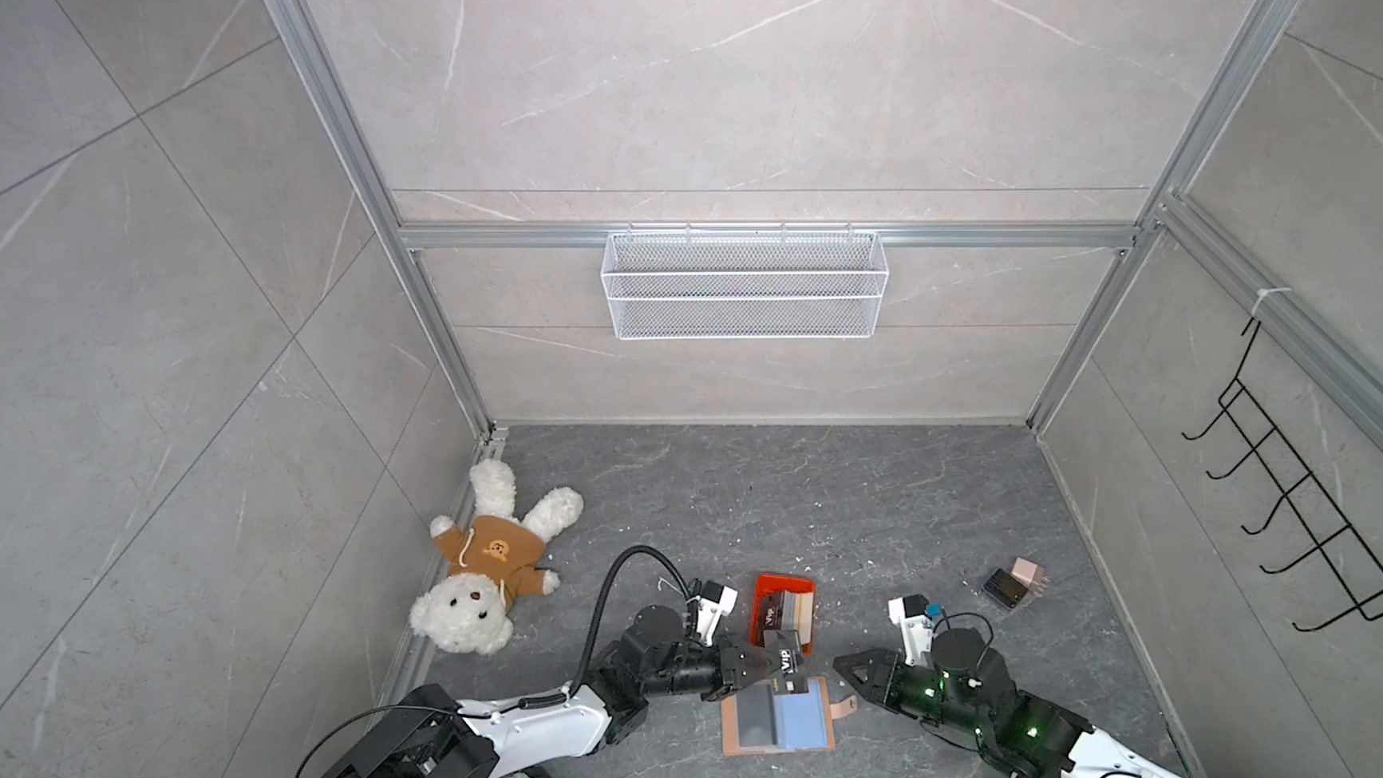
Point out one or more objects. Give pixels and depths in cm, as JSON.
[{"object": "white teddy bear brown shirt", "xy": [496, 556], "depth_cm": 93.2}, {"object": "white wire mesh basket", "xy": [656, 292], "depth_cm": 90.3}, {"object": "black wire hook rack", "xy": [1373, 592], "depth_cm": 59.1}, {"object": "small black pink box", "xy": [1009, 586], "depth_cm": 96.7}]
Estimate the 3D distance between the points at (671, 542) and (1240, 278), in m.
0.90
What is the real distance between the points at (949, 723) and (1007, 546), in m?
0.48
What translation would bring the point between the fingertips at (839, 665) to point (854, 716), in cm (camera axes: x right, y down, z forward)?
3.3, 9.5, 5.9
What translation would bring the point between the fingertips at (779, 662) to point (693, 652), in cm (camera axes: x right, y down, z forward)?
-11.1, -3.0, -5.1
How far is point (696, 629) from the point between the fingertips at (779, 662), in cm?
12.8
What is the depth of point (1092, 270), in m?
1.00
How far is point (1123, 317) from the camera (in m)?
1.03
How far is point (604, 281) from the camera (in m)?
0.87
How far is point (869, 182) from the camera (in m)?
0.89
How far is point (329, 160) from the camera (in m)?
0.81
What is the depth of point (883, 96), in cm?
79.8
